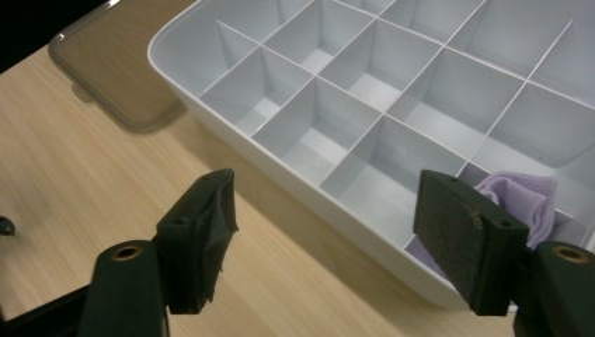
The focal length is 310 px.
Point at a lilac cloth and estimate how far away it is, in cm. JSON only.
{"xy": [521, 197], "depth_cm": 18.2}
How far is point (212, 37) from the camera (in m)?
0.29
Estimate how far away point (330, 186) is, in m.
0.21
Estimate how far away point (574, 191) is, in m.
0.21
